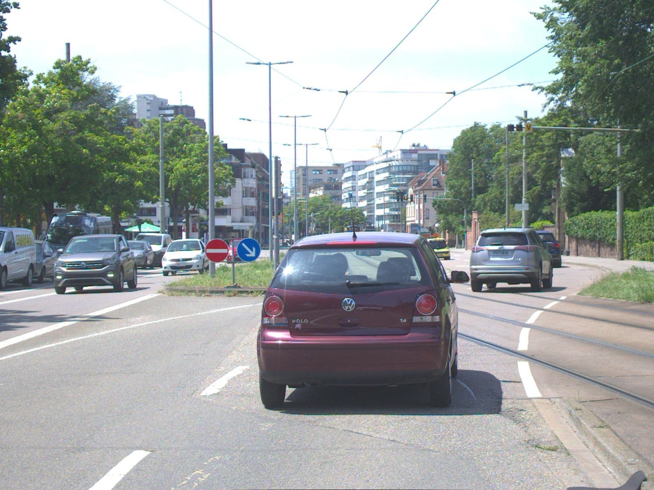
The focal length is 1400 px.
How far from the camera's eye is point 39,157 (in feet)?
179

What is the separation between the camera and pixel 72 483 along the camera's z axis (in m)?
8.50

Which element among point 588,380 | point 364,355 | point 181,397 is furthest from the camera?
point 588,380

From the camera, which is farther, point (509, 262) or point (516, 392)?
point (509, 262)

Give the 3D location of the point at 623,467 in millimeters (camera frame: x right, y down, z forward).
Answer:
(1817, 1354, 8556)

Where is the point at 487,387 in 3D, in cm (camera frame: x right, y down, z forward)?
(153, 135, 1331)

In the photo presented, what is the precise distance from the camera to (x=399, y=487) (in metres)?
8.29

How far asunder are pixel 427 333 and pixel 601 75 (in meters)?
38.2

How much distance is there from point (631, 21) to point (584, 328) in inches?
1120

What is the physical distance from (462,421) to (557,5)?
1670 inches

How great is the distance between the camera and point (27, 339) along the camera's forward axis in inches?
757

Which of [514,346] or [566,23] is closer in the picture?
[514,346]

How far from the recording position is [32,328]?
21.6 m

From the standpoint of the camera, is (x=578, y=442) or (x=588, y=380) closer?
(x=578, y=442)

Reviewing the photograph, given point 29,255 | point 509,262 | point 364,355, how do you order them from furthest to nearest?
point 29,255 > point 509,262 > point 364,355

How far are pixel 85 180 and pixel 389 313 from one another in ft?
177

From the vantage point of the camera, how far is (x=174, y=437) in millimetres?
10261

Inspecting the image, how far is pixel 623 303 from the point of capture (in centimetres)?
2878

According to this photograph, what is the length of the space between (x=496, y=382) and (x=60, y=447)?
16.9 feet

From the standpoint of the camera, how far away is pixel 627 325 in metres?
22.0

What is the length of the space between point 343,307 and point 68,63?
172 ft

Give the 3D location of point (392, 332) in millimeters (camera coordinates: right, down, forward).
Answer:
(510, 673, 10872)

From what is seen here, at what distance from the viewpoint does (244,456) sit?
9.47m
